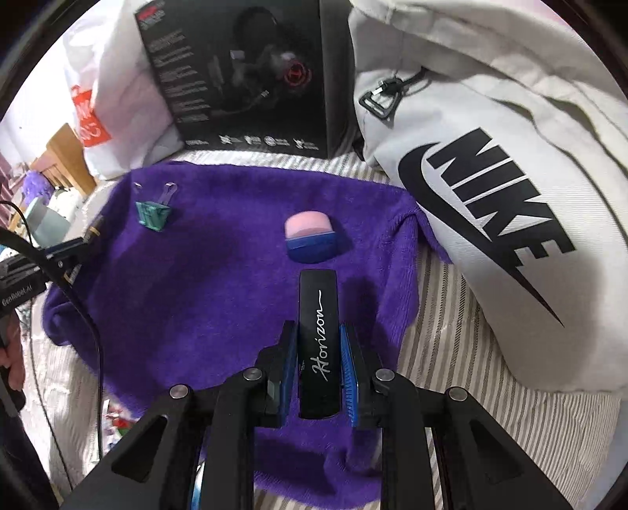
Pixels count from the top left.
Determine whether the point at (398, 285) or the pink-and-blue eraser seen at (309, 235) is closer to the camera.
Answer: The point at (398, 285).
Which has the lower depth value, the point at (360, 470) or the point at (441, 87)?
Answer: The point at (360, 470).
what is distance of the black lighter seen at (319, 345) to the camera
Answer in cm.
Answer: Approx. 11.1 cm.
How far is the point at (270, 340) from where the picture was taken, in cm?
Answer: Approx. 15.4 cm.
